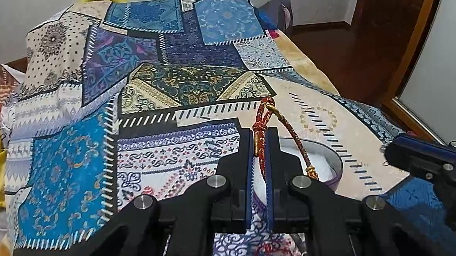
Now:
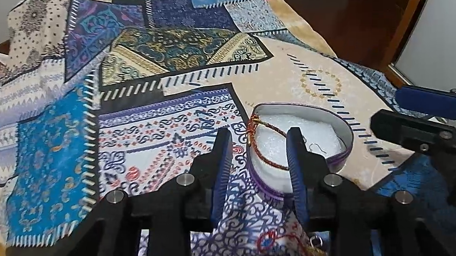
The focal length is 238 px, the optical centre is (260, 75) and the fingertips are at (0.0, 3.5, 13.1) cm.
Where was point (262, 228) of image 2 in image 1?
[260, 243]
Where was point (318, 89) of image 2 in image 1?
[316, 125]
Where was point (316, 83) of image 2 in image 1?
[314, 119]
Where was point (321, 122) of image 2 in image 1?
[316, 154]
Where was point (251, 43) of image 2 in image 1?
[256, 82]
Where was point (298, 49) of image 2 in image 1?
[299, 87]
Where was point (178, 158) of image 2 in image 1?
[188, 181]
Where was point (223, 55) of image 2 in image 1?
[231, 92]
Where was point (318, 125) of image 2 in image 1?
[313, 156]
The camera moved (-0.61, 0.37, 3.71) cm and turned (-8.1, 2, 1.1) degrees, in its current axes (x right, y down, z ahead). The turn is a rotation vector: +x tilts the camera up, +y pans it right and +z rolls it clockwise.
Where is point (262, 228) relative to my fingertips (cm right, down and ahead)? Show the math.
In image 1: (260, 243)
Lens distortion: too large to triangulate
Estimated depth ~ 16.9 cm
Right of the camera ~ 0.2 cm
Down from the camera ~ 12.8 cm
Offset = (right, down, depth) - fingertips = (0.2, 12.8, 16.9) - (0.0, 3.5, 13.1) = (0.2, 9.3, 3.8) cm
Would the fingertips close on that exact spot? no
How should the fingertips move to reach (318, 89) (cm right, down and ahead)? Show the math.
In image 1: (316, 125)
Lens distortion: small
Corrected for the turn = (316, 125) rotated by (8.1, -2, -1.1) degrees = (307, 89)
Parallax in x = 307 - 318 = -11 px
Pixels from centre = 307 - 260 = 47 px
Depth = (focal length * move right - pixels from centre * move ahead) / parallax = (238 * (-0.61) - 47 * 3.71) / (-11) = (-145.18 - 174.37) / (-11) = -319.55 / (-11) = 29.1 cm
Right of the camera ~ 7.3 cm
Down from the camera ~ 1.7 cm
Offset = (right, down, depth) - fingertips = (7.3, 1.7, 29.1) - (0.0, 3.5, 13.1) = (7.3, -1.8, 16.0) cm
Would the fingertips close on that exact spot? no
